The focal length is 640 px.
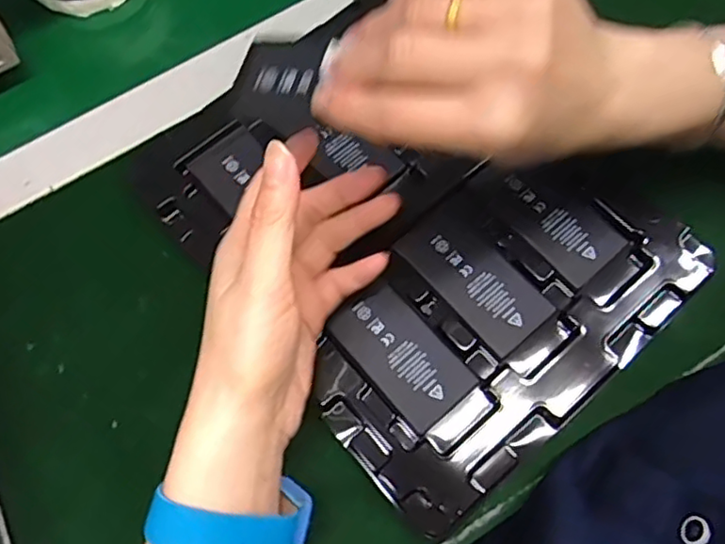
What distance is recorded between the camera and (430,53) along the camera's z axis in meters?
0.229

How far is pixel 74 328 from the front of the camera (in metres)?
0.363

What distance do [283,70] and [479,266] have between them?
15.1cm

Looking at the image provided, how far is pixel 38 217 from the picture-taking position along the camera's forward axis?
388mm

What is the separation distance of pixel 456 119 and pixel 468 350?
14.7cm

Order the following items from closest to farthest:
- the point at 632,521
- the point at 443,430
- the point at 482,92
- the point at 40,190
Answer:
the point at 482,92 < the point at 632,521 < the point at 443,430 < the point at 40,190

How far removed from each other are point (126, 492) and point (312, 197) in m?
0.181

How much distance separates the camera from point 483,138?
23.5cm

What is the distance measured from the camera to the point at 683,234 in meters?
0.352

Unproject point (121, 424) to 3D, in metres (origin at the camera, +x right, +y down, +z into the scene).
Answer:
(-0.129, 0.082, 0.342)

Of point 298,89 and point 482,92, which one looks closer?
point 482,92

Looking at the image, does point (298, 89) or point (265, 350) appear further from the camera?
point (298, 89)

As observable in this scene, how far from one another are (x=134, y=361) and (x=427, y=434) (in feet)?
0.551

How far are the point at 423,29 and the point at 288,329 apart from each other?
12.4cm

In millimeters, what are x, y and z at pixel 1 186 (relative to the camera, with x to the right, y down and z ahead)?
(-222, -52, 392)

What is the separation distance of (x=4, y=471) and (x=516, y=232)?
0.975 feet

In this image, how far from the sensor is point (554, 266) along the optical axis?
1.164 feet

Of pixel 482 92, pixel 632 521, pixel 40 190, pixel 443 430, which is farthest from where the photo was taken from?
pixel 40 190

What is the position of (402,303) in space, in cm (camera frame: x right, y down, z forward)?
(2.2, 1.7, 34.9)

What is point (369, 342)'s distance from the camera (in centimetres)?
34.3

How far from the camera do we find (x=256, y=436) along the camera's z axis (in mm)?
255

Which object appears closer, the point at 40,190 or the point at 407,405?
the point at 407,405

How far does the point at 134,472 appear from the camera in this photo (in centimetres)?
33.5
